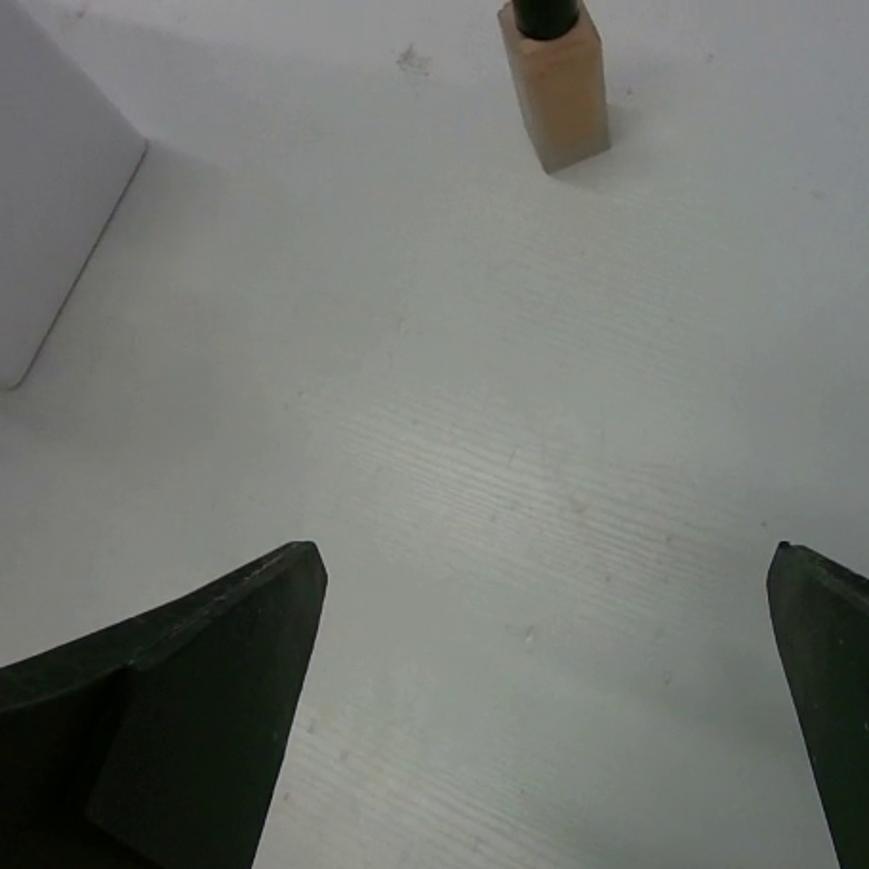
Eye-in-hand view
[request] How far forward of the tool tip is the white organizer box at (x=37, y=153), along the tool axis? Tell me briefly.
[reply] Around 0.215 metres to go.
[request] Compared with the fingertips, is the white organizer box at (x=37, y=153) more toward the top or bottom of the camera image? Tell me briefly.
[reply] The white organizer box at (x=37, y=153) is closer to the top edge than the fingertips.
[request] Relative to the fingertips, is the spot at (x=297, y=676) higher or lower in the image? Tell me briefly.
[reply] In the image, the spot at (x=297, y=676) appears lower than the fingertips.
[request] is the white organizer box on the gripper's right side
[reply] No.
